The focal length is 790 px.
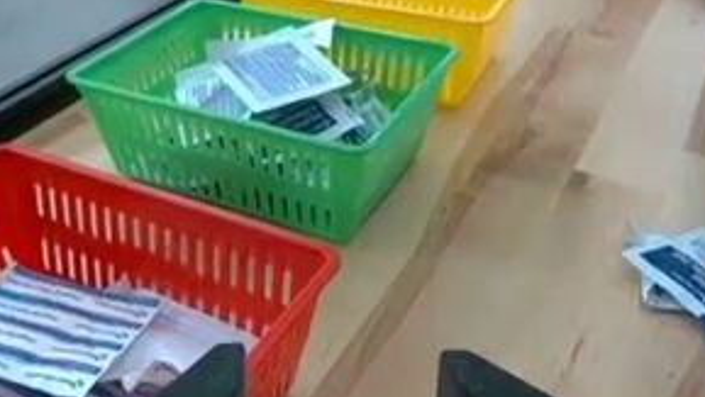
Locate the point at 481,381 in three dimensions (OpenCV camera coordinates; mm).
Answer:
(15, 22, 95)

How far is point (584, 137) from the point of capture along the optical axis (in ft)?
1.409

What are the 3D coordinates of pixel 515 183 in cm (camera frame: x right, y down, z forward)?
(7.7, -0.6, 38.9)

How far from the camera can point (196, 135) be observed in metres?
0.336

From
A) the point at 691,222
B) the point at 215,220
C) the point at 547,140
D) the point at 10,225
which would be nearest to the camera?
the point at 215,220

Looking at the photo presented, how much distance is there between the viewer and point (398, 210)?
1.212 ft

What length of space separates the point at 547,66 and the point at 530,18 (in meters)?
0.078

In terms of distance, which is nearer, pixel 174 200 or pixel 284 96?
pixel 174 200

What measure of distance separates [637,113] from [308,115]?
203 mm

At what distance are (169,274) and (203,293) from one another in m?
0.015

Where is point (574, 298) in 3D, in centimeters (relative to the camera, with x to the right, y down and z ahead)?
(8.7, 4.0, 32.2)

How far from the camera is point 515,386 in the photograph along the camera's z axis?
0.094 meters

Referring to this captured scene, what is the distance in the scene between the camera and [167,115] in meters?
0.336

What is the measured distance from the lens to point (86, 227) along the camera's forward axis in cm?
29.3

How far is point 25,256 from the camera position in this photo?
1.001 ft

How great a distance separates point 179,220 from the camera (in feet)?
0.895

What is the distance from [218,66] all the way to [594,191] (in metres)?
0.186

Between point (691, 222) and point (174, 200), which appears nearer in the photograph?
point (174, 200)

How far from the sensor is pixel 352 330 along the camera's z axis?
0.992ft

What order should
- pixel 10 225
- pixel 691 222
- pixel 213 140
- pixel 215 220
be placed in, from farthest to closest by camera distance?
pixel 691 222
pixel 213 140
pixel 10 225
pixel 215 220

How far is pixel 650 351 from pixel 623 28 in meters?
0.315

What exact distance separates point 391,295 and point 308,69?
11.0 cm

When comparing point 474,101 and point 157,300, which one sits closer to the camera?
point 157,300
